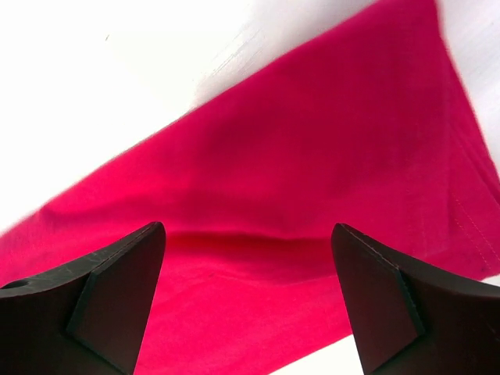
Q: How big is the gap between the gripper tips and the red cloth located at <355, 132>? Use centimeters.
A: 7.7 centimetres.
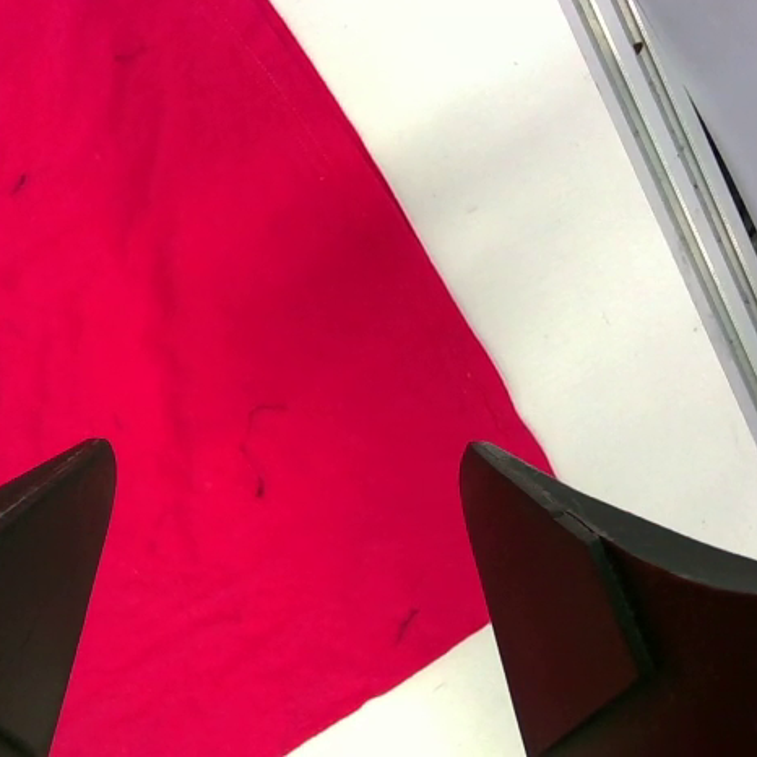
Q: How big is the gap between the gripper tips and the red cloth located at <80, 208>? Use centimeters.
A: 21.0 centimetres.
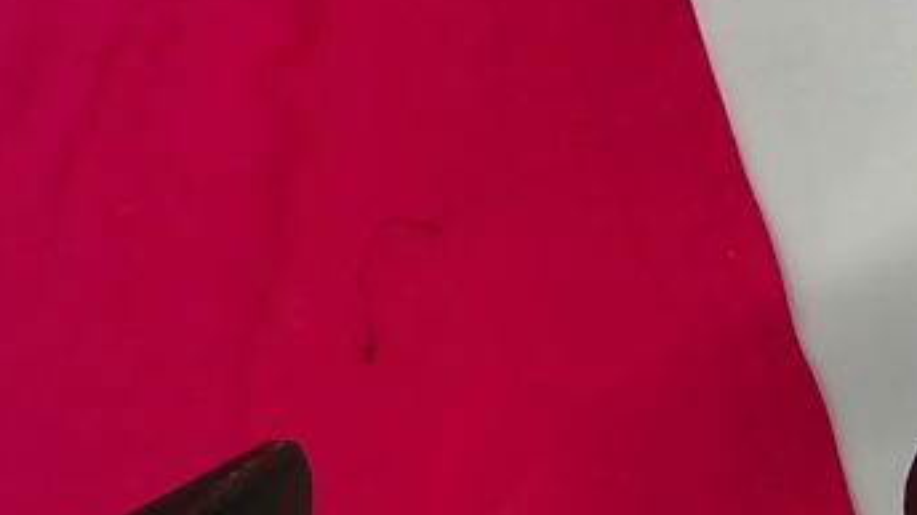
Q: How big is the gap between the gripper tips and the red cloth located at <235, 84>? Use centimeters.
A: 25.6 centimetres.
